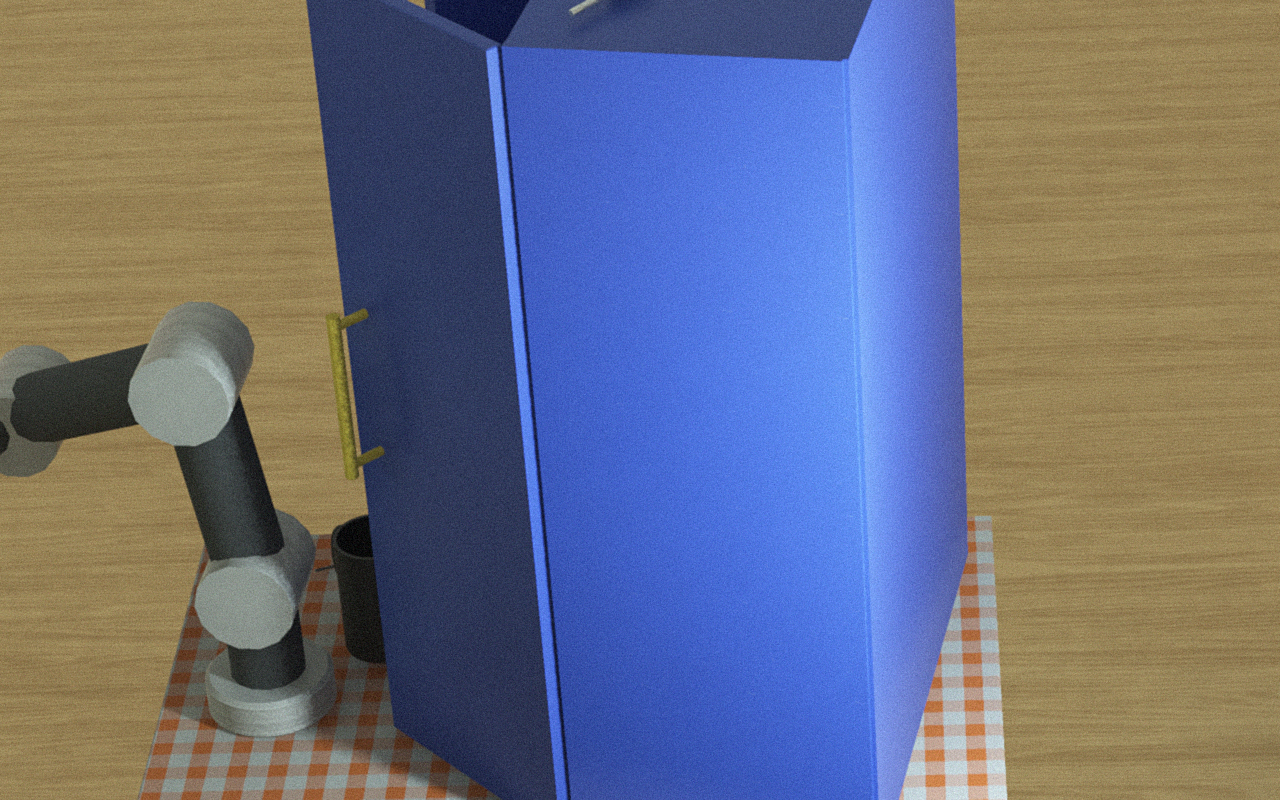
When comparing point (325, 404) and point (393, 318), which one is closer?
point (393, 318)

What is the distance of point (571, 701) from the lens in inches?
115.82

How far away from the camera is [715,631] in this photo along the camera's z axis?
287.5 centimetres

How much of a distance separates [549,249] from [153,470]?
266.6 cm

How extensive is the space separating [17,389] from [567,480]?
653mm

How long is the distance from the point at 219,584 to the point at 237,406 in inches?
5.97

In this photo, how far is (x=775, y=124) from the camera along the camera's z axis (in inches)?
103.80

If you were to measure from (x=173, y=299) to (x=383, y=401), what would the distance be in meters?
2.82

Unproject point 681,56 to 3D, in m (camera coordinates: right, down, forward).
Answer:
(0.028, -0.236, 2.625)

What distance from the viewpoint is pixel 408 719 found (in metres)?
3.13

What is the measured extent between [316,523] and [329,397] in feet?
1.08

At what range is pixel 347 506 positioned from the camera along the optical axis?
17.083ft

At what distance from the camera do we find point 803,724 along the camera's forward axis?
9.522ft

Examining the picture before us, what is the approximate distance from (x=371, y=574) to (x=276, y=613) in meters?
0.12

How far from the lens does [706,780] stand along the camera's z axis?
116.23 inches

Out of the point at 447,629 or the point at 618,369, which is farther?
the point at 447,629

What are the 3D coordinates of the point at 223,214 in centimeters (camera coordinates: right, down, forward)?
(-64.7, -28.8, 595.0)

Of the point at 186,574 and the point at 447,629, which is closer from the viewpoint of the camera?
the point at 447,629

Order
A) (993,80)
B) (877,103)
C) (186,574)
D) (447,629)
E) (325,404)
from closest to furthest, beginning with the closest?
(877,103) < (447,629) < (186,574) < (325,404) < (993,80)

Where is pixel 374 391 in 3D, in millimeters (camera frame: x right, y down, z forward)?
(-205, -7, 2959)

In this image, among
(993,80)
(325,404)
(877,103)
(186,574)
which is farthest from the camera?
(993,80)

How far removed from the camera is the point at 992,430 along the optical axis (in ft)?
17.28

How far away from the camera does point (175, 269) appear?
5808 mm
